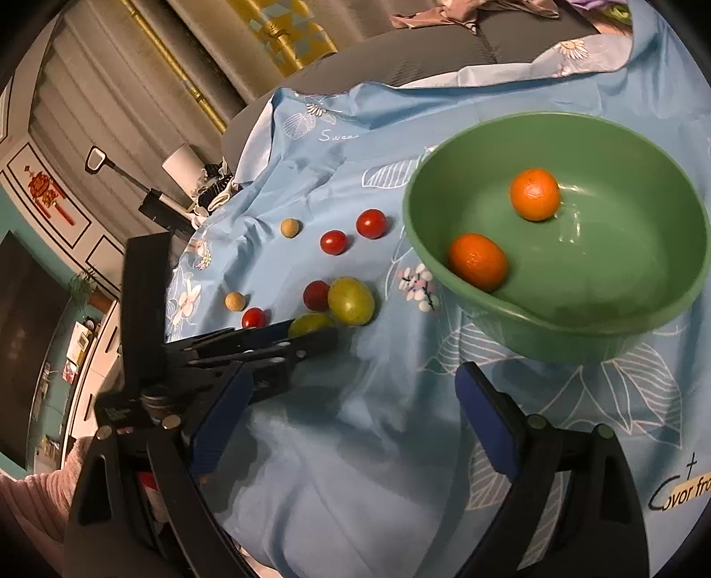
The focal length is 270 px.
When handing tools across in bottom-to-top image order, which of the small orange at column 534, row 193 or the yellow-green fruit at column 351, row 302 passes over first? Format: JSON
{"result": "the yellow-green fruit"}
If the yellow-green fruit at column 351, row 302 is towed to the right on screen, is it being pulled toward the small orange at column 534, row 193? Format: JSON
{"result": "yes"}
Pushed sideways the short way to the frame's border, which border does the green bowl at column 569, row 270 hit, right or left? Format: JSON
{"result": "right"}
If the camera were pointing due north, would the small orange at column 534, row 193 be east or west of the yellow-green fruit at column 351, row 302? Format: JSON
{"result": "east"}
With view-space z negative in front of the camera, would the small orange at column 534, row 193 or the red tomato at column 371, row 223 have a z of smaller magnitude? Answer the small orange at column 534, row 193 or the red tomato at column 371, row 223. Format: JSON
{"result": "the small orange"}
